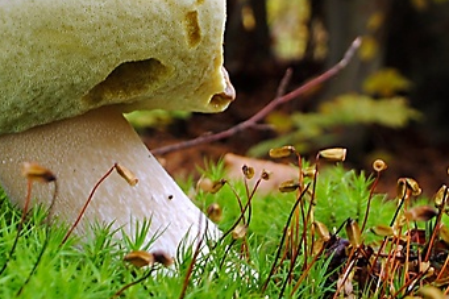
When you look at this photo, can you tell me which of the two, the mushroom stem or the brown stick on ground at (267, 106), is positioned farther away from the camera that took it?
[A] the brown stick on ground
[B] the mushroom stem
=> [A]
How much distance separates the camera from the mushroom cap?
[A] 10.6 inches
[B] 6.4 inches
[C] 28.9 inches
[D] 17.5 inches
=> [A]
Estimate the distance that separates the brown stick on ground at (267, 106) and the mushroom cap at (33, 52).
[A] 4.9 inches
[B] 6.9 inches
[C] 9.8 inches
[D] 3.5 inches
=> [B]
